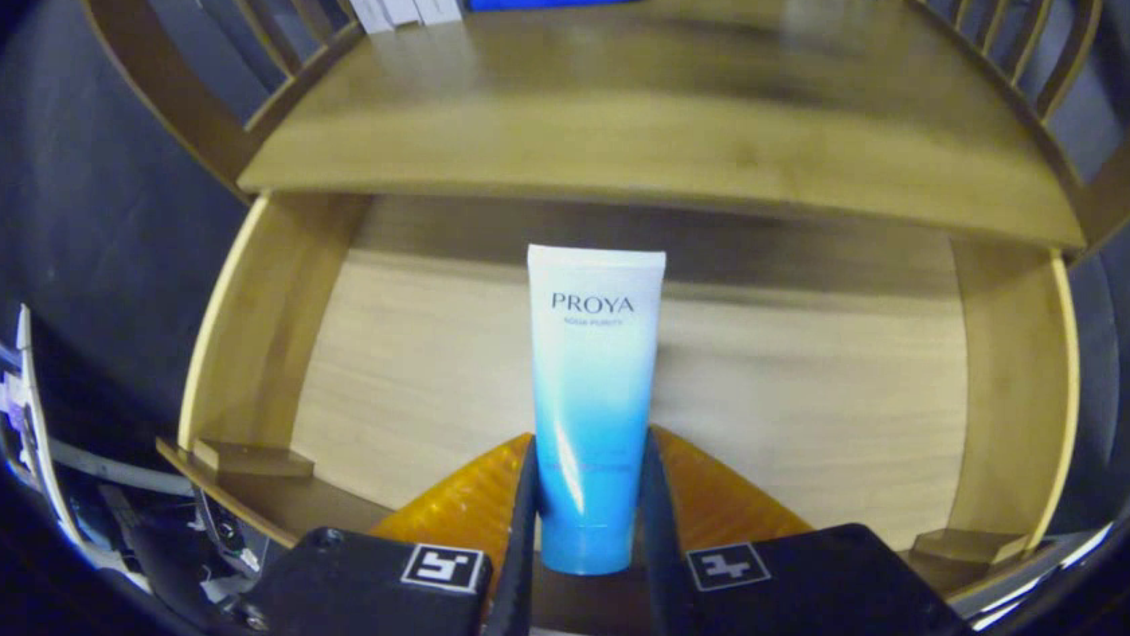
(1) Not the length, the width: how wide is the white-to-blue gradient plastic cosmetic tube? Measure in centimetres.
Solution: around 3.3 cm
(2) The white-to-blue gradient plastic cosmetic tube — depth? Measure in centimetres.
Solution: around 11.5 cm
